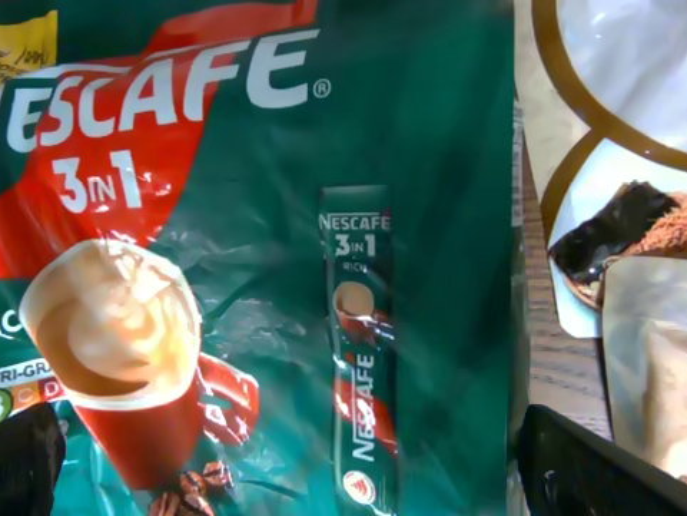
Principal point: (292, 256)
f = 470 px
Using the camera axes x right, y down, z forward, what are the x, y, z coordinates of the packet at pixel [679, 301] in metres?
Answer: (0.102, 0.012, 0.121)
